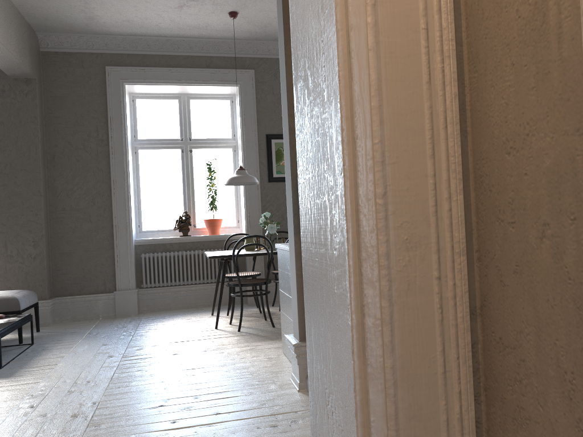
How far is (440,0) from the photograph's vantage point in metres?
0.89

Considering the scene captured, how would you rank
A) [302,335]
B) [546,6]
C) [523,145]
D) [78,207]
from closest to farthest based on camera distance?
[546,6]
[523,145]
[302,335]
[78,207]

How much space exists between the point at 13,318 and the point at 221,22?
3.69 m

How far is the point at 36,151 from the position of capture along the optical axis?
5.62m

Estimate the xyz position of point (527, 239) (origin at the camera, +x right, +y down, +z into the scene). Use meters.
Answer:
(0.34, 0.03, 0.80)

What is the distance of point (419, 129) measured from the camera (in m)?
0.88

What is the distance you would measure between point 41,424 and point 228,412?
996 millimetres

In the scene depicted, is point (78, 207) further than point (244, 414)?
Yes

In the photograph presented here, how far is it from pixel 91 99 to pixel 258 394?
447cm

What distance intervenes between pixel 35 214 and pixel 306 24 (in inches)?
216

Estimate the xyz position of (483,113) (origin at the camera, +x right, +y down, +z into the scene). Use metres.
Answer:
(0.30, -0.19, 0.90)

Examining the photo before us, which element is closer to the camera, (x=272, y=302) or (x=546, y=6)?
(x=546, y=6)

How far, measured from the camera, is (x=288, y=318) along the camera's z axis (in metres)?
3.63

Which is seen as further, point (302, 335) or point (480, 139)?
point (302, 335)

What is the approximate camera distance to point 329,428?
105 centimetres

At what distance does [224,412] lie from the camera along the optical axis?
2750 mm

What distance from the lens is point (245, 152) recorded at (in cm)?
635

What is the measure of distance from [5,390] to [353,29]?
3578 millimetres

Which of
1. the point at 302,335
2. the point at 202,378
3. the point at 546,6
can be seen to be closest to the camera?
the point at 546,6

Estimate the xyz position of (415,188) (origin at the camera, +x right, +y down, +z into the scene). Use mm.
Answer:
(178, -52, 877)

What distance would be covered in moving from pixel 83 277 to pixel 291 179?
3.93 meters

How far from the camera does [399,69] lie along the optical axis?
87 cm

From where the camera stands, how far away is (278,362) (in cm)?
369
